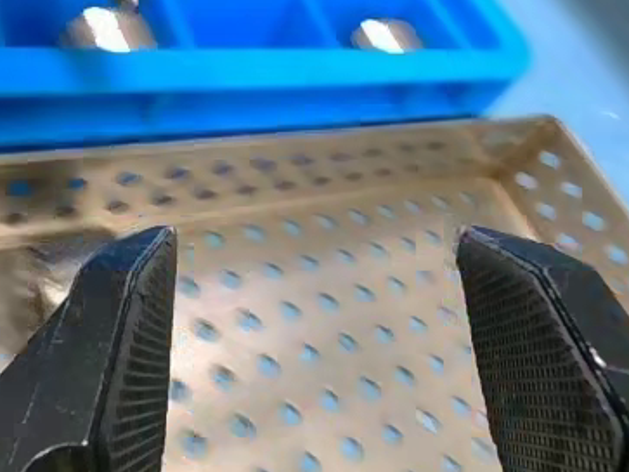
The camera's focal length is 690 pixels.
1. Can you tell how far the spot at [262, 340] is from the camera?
About 199 millimetres.
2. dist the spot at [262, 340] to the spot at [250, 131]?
About 62 millimetres.
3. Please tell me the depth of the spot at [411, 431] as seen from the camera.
About 205 millimetres.
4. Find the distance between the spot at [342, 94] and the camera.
About 210 millimetres.
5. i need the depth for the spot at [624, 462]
About 65 millimetres.
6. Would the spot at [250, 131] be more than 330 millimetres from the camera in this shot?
No.
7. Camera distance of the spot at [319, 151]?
About 211 millimetres.
